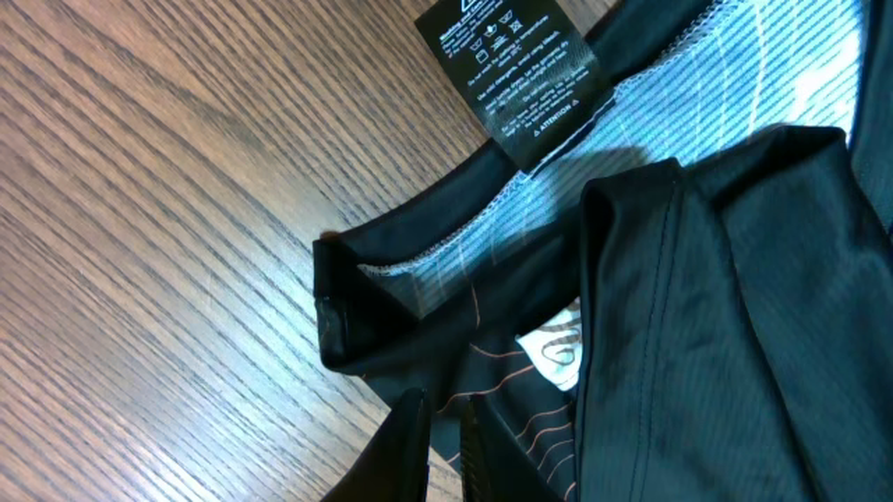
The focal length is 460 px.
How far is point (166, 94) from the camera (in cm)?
13.3
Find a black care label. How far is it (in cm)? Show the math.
Location: (516, 57)
Endpoints: (466, 99), (570, 24)
Apparent size = √((570 - 466)² + (99 - 24)²) = 128 px
Actual size ≈ 3.0 cm
Depth = focal length · actual size / apparent size = 460 · 3.0 / 128 = 10.8 cm
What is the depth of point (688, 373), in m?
0.136
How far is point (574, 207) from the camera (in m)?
0.132
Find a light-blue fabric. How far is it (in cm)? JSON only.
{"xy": [758, 70], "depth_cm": 11.6}
